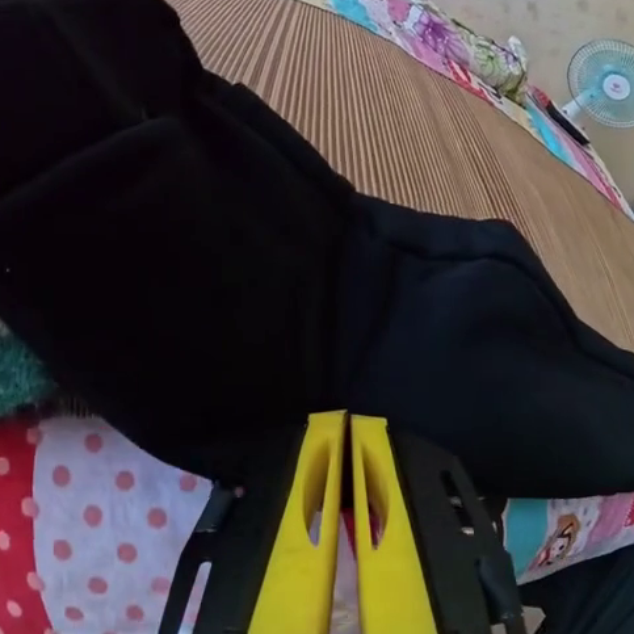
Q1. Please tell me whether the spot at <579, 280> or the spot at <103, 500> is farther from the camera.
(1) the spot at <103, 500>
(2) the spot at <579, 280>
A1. (2) the spot at <579, 280>

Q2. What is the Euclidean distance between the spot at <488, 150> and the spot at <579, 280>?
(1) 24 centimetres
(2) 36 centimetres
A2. (1) 24 centimetres

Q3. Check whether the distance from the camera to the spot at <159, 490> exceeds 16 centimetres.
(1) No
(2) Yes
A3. (1) No

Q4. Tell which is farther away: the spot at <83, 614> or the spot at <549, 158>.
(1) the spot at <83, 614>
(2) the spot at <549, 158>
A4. (2) the spot at <549, 158>

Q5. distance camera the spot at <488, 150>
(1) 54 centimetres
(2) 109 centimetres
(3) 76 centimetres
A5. (1) 54 centimetres

